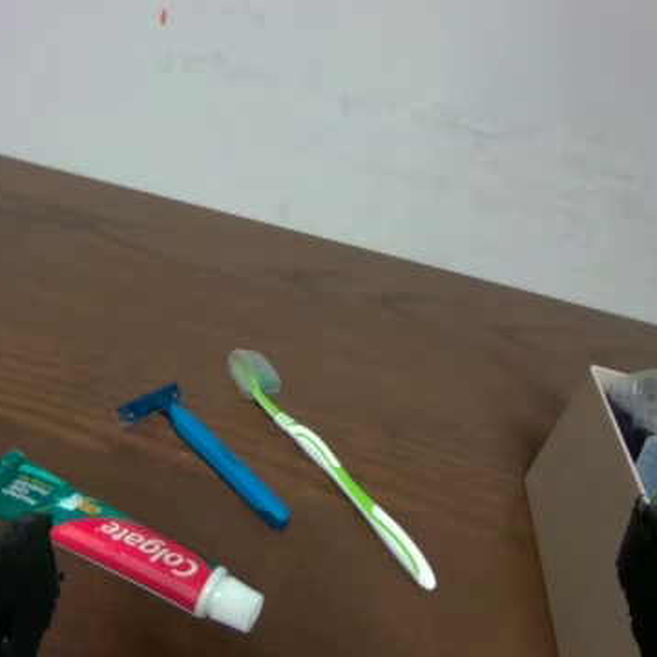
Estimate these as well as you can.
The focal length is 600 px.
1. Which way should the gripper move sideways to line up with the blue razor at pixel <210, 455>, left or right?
left
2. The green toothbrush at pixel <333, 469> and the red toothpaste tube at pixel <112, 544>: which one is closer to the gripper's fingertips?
red toothpaste tube
